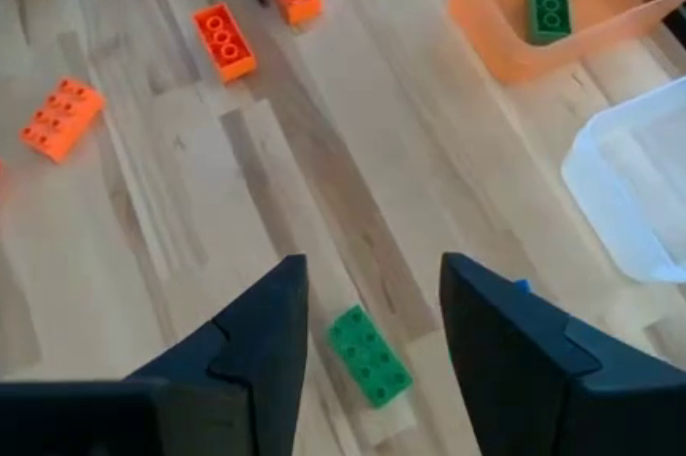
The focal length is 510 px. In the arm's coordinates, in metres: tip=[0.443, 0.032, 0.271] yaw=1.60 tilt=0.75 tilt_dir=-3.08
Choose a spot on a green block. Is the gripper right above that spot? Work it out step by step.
Green block: at (368, 353)
Going straight down, the gripper lands at: (359, 357)
Gap right in the image: about 0.006 m
Gap up in the image: about 0.002 m
Image right, in the arm's axes = (cos(yaw), sin(yaw)) = (cos(1.60), sin(1.60)) = (-0.029, 1.000)
Image up, in the arm's axes = (-sin(yaw), cos(yaw)) = (-1.000, -0.029)
Move = gap right * image right + gap up * image up = 0.006 * (-0.029, 1.000) + 0.002 * (-1.000, -0.029) = (-0.002, 0.006) m
New position = tip + move = (0.443, 0.032) + (-0.002, 0.006) = (0.441, 0.038) m
Distance to move = sqrt((-0.002)^2 + 0.006^2) = 0.006 m
Lined up (within 0.02 m)? 0.006 < 0.02, so yes
